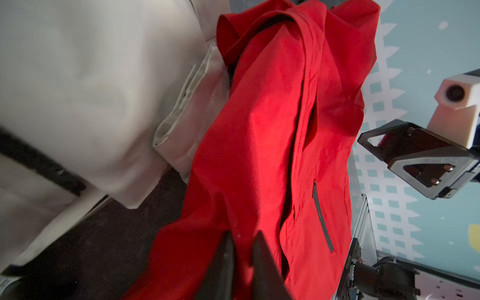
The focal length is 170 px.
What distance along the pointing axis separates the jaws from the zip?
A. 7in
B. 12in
A.
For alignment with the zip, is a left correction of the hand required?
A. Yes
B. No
B.
